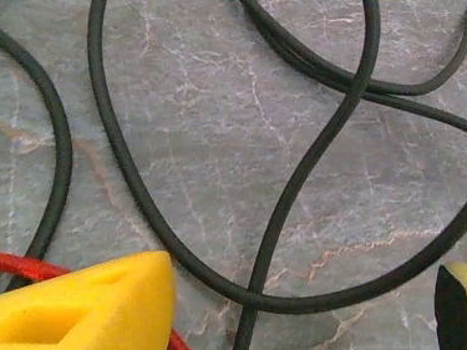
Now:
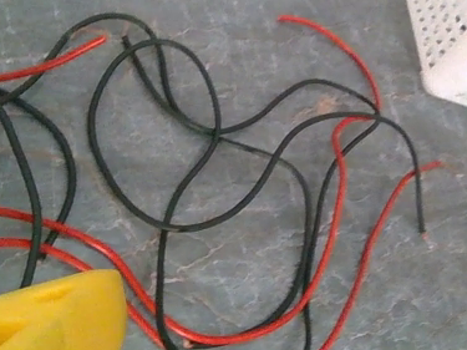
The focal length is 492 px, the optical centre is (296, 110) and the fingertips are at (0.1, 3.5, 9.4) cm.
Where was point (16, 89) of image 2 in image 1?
out of view
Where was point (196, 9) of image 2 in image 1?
out of view
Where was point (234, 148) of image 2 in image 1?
[379, 112]
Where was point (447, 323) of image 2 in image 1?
out of view
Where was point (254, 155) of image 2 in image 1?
[412, 123]
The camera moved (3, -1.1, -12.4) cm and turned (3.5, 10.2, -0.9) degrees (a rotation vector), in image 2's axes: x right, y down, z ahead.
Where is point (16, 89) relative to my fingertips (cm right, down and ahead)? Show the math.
Match in image 1: out of view, so can't triangulate
Depth by eye ≈ 21.2 cm
Right of the camera = (x - centre x) * depth / focal length = (16 - 296) * 21.2 / 492 = -12.1 cm
Down from the camera = (y - centre y) * depth / focal length = (89 - 110) * 21.2 / 492 = -0.9 cm
From the fingertips = (right, down, depth) - fingertips = (-12.1, -0.9, 21.2) - (0.1, 3.5, 9.4) = (-12.2, -4.4, 11.8) cm
Between the fingers? no
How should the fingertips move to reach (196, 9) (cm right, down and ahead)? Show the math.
Match in image 1: out of view, so can't triangulate
Depth by eye ≈ 29.8 cm
Right of the camera = (x - centre x) * depth / focal length = (196 - 296) * 29.8 / 492 = -6.1 cm
Down from the camera = (y - centre y) * depth / focal length = (9 - 110) * 29.8 / 492 = -6.1 cm
From the fingertips = (right, down, depth) - fingertips = (-6.1, -6.1, 29.8) - (0.1, 3.5, 9.4) = (-6.2, -9.6, 20.4) cm
Between the fingers? no
